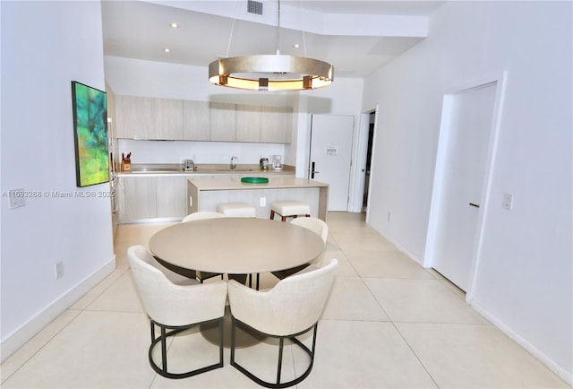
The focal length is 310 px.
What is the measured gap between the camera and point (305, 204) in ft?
13.7

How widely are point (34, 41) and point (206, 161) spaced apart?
12.6 feet

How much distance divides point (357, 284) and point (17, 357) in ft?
9.11

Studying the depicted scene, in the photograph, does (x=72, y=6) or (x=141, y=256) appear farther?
(x=72, y=6)

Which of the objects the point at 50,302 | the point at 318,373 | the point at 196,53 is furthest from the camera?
the point at 196,53

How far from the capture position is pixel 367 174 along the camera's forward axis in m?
6.87

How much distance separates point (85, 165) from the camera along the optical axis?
2764 mm

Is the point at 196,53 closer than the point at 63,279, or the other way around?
the point at 63,279

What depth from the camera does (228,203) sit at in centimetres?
400

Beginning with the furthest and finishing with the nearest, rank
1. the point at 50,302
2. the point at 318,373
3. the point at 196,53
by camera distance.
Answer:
the point at 196,53 → the point at 50,302 → the point at 318,373

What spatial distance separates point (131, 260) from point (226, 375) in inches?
35.9

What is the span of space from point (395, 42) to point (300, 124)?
224 cm

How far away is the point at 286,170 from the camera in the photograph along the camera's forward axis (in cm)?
626

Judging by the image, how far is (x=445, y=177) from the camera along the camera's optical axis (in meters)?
3.52

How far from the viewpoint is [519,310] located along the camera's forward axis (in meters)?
2.38

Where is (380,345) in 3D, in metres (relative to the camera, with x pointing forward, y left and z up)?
(2.27, -0.69, -1.10)

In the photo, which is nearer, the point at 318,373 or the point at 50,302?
the point at 318,373

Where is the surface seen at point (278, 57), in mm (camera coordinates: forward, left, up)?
(1910, 47, 840)

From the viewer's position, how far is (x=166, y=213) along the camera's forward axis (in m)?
5.23

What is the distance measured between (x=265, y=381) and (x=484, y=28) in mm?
3413

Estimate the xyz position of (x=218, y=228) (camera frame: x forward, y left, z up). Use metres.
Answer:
(2.52, 0.55, -0.27)

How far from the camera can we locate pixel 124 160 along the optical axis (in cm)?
521

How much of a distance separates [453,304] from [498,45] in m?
2.34
